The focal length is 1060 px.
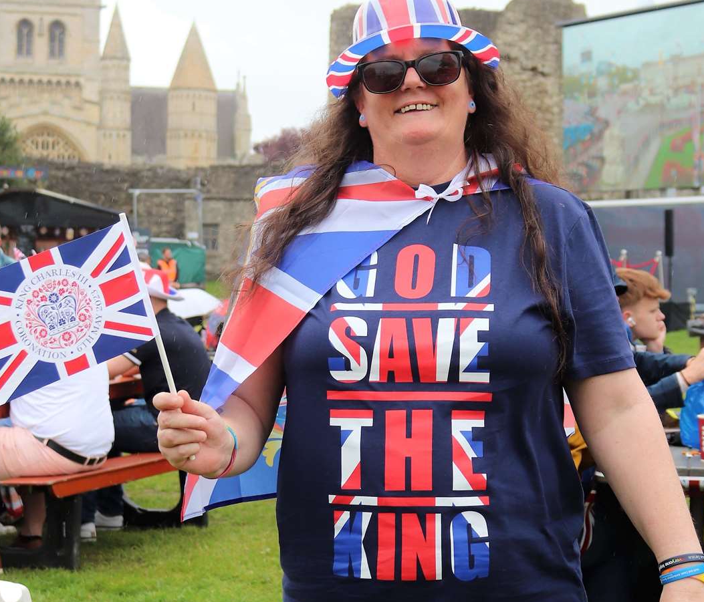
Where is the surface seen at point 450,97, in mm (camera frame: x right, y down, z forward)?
(176, -363, 1894)

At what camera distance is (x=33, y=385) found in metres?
2.07

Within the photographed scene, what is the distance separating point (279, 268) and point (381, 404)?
333 mm

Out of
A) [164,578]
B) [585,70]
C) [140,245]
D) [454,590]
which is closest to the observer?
[454,590]

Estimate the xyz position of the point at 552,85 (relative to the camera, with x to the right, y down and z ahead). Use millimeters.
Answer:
(5206, -5588, 27538)

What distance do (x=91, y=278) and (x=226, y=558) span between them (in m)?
3.77

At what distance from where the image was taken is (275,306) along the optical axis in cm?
181

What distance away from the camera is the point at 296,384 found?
1.76 metres

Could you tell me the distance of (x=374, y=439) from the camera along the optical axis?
1682 mm

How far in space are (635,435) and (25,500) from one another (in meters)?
4.52

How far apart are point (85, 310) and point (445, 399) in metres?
0.78

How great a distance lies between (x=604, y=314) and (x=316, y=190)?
57 cm

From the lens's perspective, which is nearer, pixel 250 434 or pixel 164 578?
pixel 250 434

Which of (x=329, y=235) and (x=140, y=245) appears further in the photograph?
(x=140, y=245)

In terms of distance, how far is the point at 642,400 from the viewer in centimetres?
177

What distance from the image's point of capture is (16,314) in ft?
6.74

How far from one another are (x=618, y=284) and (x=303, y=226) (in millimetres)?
1984

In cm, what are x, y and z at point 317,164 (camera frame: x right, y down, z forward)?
(-7, -26, 204)

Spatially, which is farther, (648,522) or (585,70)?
(585,70)

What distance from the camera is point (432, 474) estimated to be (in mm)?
1657

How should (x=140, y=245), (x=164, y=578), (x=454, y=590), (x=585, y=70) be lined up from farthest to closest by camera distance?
(x=585, y=70) → (x=140, y=245) → (x=164, y=578) → (x=454, y=590)

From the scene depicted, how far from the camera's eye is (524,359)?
1680 millimetres

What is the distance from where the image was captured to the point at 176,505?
681 centimetres
